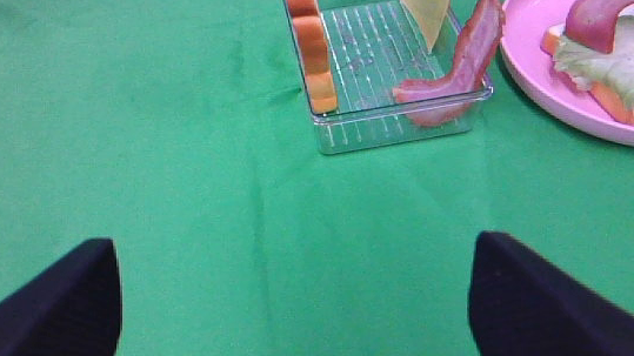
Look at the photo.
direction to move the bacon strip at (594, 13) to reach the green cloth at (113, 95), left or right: left
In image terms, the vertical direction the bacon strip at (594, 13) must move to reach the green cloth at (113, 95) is down.
